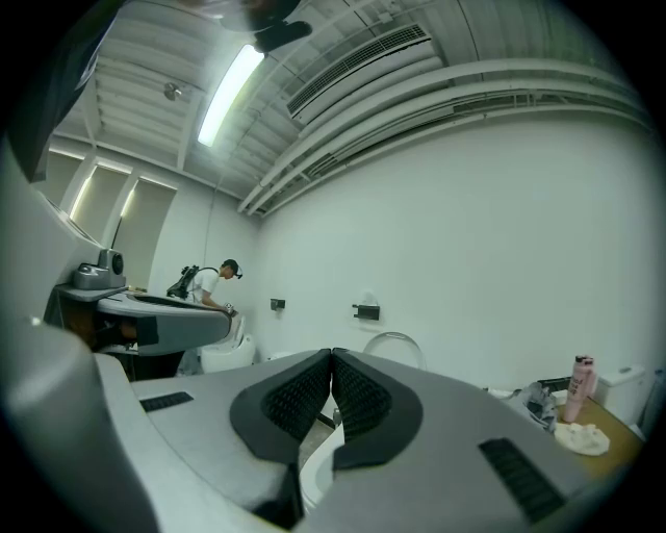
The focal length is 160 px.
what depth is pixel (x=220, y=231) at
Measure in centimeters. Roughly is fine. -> 227
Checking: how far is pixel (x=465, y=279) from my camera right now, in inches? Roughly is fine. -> 29
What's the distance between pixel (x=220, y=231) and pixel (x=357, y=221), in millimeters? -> 2315
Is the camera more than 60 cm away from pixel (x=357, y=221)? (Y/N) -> Y.
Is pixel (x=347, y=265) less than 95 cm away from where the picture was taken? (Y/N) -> N.
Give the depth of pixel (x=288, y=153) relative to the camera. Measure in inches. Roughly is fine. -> 61
